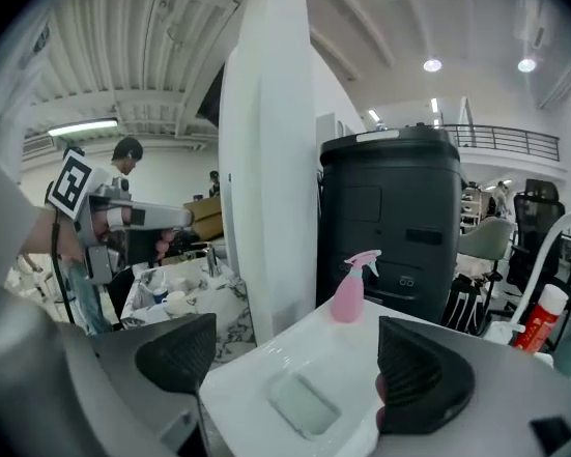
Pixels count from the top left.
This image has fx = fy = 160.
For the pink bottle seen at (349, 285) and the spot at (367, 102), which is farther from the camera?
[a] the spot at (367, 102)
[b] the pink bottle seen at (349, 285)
a
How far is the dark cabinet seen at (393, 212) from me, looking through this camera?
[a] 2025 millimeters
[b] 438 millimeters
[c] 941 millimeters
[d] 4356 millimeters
b
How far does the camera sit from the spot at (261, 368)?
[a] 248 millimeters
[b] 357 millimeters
a
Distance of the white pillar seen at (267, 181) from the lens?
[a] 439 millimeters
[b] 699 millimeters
a
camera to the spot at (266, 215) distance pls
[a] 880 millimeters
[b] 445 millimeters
b
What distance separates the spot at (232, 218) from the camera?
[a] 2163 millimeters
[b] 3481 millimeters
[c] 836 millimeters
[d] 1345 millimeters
d
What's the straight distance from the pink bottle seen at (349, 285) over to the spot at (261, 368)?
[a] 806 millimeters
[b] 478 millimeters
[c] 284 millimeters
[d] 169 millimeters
c
